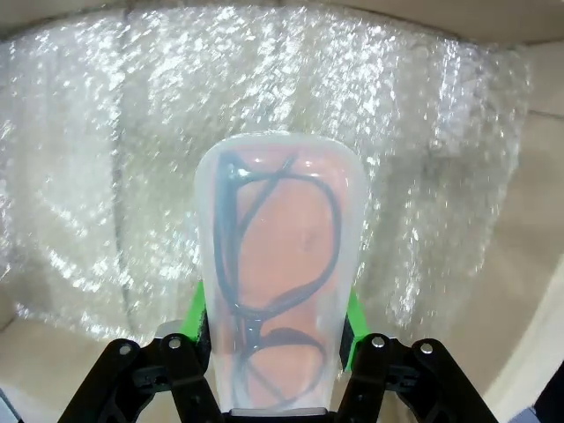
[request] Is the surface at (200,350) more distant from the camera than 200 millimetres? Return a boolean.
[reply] False
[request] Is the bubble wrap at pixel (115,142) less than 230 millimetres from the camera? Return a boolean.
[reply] True
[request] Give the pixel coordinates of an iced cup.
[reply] Not in frame
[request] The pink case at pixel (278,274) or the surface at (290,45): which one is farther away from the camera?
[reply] The surface at (290,45)
